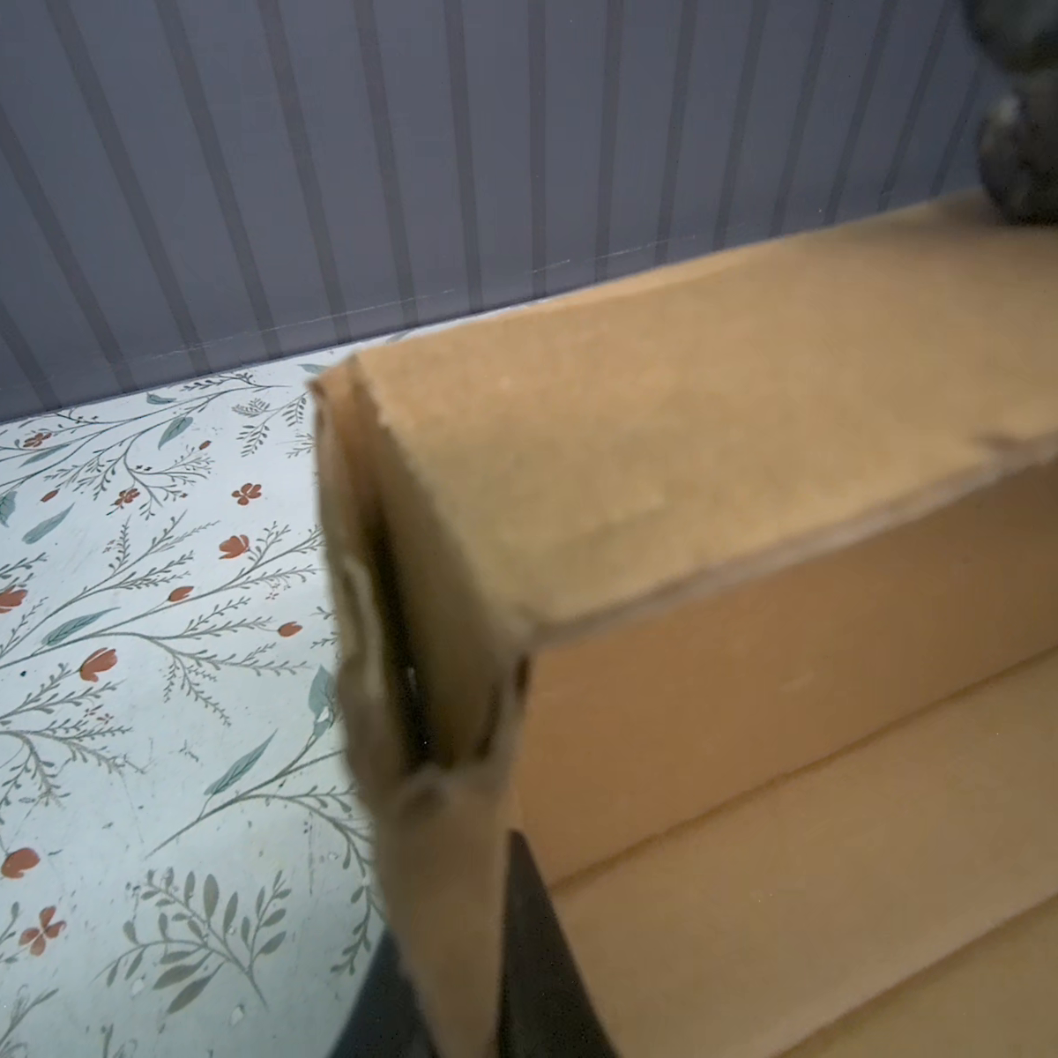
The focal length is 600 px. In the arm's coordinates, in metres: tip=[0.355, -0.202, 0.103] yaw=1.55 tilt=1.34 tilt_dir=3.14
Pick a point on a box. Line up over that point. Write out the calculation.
Box: at (717, 504)
Spot straight below the gripper: (499, 1032)
Offset right in the image: about 0.027 m
Offset up in the image: about -0.002 m
Image right, in the arm's axes = (cos(yaw), sin(yaw)) = (cos(1.55), sin(1.55)) = (0.021, 1.000)
Image up, in the arm's axes = (-sin(yaw), cos(yaw)) = (-1.000, 0.021)
Move = offset right * image right + offset up * image up = 0.027 * (0.021, 1.000) + (-0.002) * (-1.000, 0.021) = (0.003, 0.027) m
Goal = tip + move = (0.355, -0.202) + (0.003, 0.027) = (0.358, -0.175) m
Length of the move = sqrt(0.003^2 + 0.027^2) = 0.027 m
Lined up before moving (within 0.02 m)? 0.027 >= 0.02, so no
